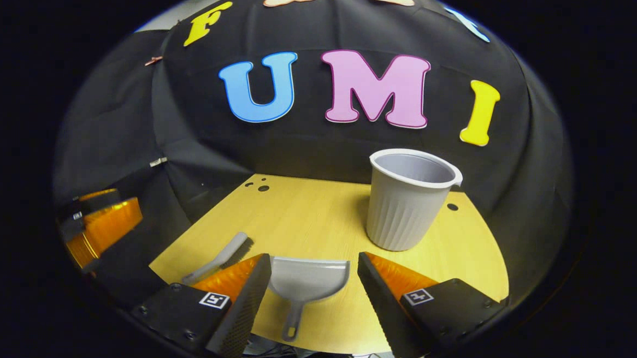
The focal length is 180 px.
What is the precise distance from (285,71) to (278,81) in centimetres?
4.6

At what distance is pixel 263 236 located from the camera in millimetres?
442

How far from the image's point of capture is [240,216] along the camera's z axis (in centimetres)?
52.1

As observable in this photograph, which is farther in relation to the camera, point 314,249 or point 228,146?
point 228,146

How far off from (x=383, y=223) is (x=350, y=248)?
0.377ft

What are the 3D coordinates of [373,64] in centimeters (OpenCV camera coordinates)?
(16.2, -36.8, 37.5)

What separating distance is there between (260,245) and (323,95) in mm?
533

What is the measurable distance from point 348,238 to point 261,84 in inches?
23.86

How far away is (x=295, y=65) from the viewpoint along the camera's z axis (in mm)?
438

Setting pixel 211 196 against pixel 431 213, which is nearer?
pixel 431 213

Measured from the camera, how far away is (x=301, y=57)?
1.371ft

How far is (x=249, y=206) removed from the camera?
0.57 metres

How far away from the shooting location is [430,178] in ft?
1.18

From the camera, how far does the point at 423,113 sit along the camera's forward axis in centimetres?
43.6

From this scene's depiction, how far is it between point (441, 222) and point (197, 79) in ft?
3.44

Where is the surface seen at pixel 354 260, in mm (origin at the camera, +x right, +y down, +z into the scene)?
(85, 210, 354)

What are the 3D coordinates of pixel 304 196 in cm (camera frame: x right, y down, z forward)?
(-5.1, 7.2, 61.4)

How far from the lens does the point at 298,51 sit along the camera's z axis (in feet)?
1.32

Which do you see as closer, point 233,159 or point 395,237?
point 395,237

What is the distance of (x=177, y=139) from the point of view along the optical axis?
583 millimetres

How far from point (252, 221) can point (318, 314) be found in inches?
14.40
